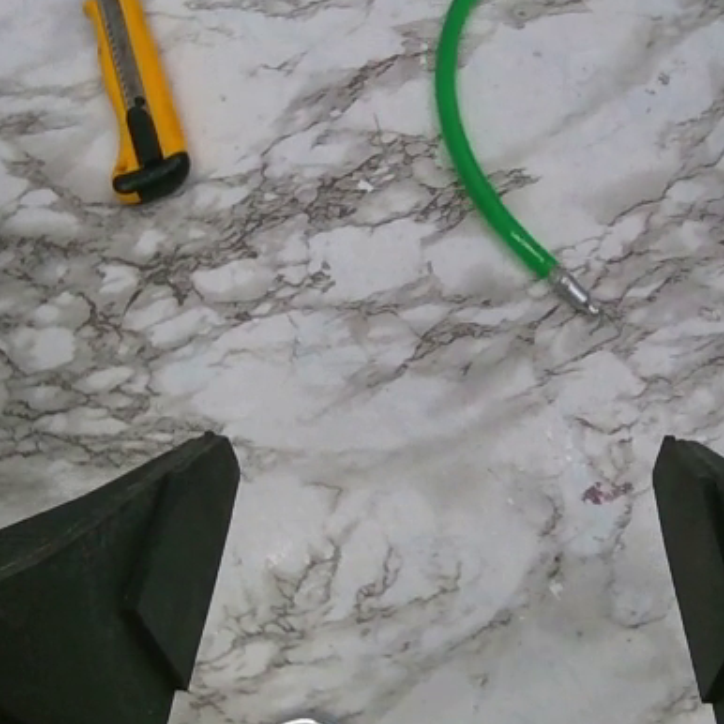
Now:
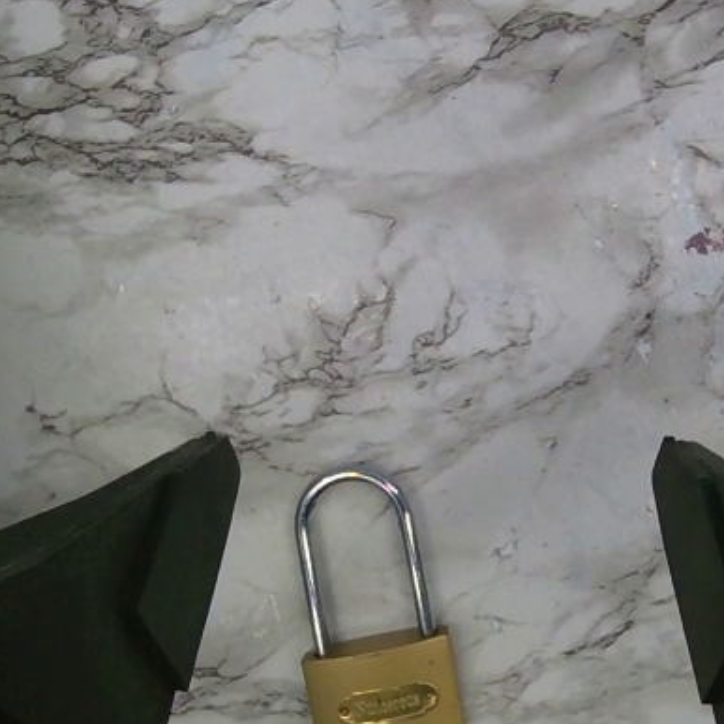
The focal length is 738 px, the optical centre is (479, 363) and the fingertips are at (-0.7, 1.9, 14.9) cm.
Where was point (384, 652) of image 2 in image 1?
out of view
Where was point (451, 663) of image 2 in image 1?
out of view
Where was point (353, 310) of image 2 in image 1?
[305, 568]
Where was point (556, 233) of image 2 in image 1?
[474, 494]
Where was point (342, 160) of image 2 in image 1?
[296, 442]
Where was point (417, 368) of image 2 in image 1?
[360, 617]
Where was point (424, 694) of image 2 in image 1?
out of view
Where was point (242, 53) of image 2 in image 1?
[218, 362]
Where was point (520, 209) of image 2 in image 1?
[444, 475]
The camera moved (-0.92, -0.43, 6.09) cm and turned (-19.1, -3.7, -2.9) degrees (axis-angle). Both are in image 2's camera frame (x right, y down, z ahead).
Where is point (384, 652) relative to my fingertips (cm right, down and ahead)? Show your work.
In image 1: out of view, so can't triangulate
Estimated depth: about 27.6 cm
Right of the camera = (x - centre x) * depth / focal length = (384 - 479) * 27.6 / 738 = -3.6 cm
Down from the camera = (y - centre y) * depth / focal length = (652 - 363) * 27.6 / 738 = 10.8 cm
Offset = (right, down, depth) - fingertips = (-3.6, 10.8, 27.6) - (-0.7, 1.9, 14.9) = (-2.9, 8.9, 12.7) cm
Would the fingertips close on that exact spot? no
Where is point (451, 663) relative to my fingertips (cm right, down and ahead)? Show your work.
In image 1: out of view, so can't triangulate
Estimated depth: about 27.9 cm
Right of the camera = (x - centre x) * depth / focal length = (451 - 479) * 27.9 / 738 = -1.1 cm
Down from the camera = (y - centre y) * depth / focal length = (663 - 363) * 27.9 / 738 = 11.3 cm
Offset = (right, down, depth) - fingertips = (-1.1, 11.3, 27.9) - (-0.7, 1.9, 14.9) = (-0.4, 9.4, 13.0) cm
Would the fingertips close on that exact spot? no
